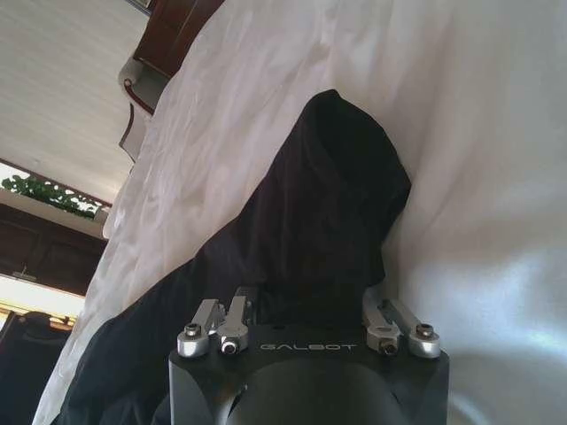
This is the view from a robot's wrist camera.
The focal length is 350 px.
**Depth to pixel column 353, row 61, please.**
28.8 centimetres

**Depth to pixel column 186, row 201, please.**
47.8 centimetres

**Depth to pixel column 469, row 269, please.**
14.0 centimetres

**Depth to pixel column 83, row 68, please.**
332.8 centimetres

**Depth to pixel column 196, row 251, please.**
40.0 centimetres

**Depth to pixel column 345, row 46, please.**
31.2 centimetres

